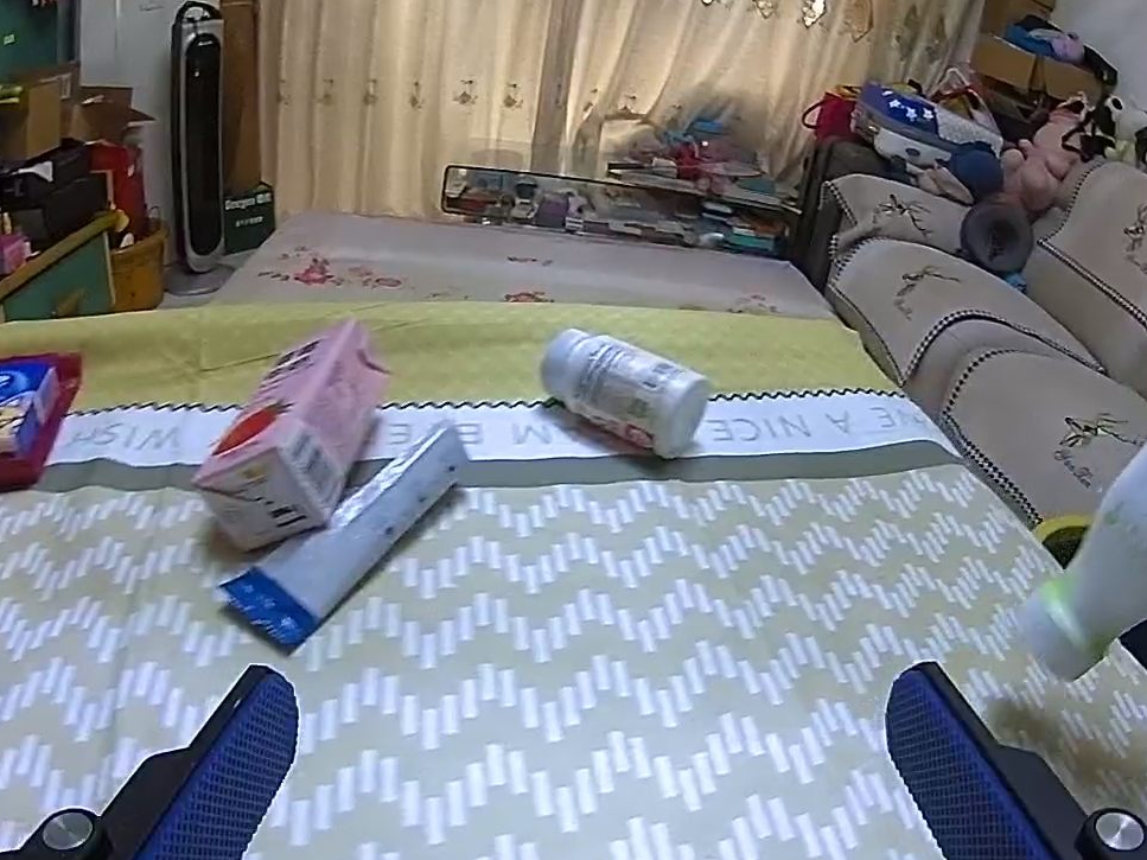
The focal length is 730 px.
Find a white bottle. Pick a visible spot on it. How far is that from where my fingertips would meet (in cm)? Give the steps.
Where the fingertips would meet: at (580, 668), depth ≈ 13.1 cm
White bottle: at (612, 383), depth ≈ 37.0 cm
Forward = object depth - fingertip depth = 37.0 - 13.1 = 23.9 cm
Right of the fingertips ≈ 1.6 cm
Down from the fingertips ≈ -8.3 cm
Straight-line distance = sqrt(forward^2 + right^2 + down^2) = sqrt(23.9^2 + 1.6^2 + (-8.3)^2) = 25.4 cm
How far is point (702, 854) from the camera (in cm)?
20.6
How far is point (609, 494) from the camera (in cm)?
35.0
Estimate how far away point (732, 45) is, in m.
2.423
